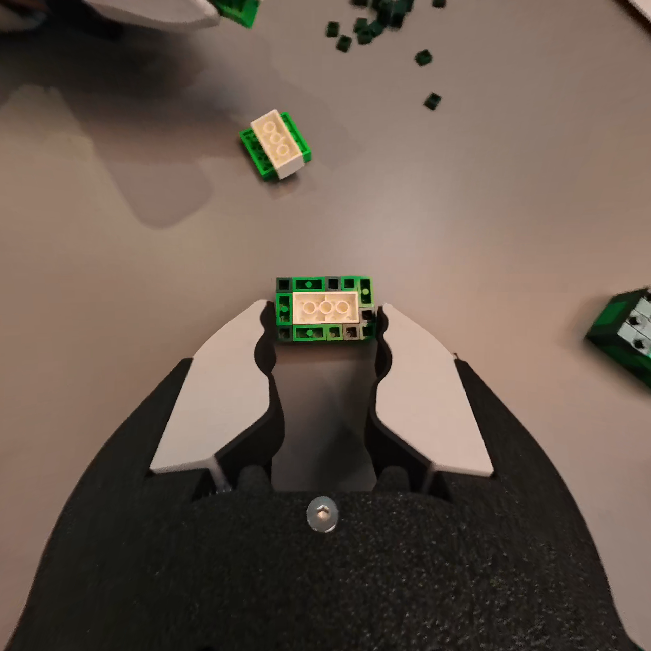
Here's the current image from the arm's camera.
The scene depth at the surface at x=381, y=467 is 7.5 centimetres.
Relative to the camera, the surface at x=406, y=359 sits at a depth of 9.1 centimetres.
The distance from the surface at x=381, y=467 to the surface at x=140, y=27 is 29.8 centimetres.
The surface at x=140, y=27 has a depth from the camera of 18.4 centimetres.
